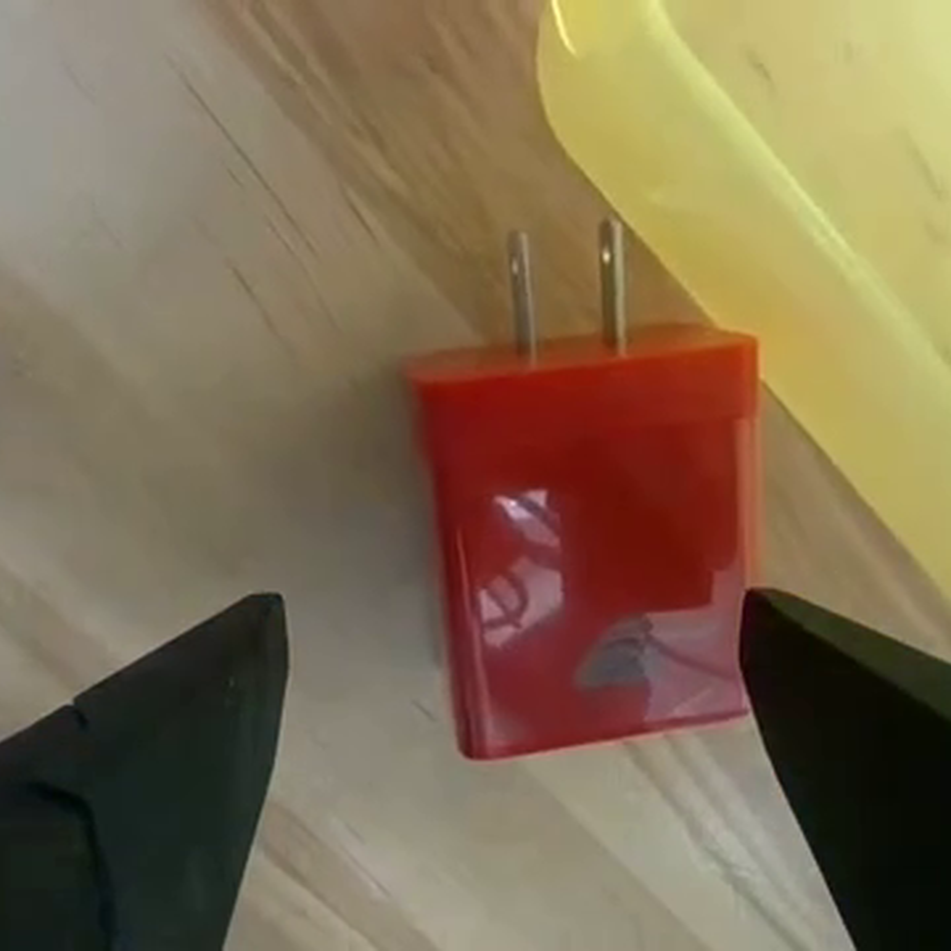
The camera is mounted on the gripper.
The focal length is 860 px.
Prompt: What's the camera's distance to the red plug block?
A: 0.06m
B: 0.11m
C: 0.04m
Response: B: 0.11m

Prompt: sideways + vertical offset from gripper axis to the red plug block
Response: right 0.01m / up 0.01m

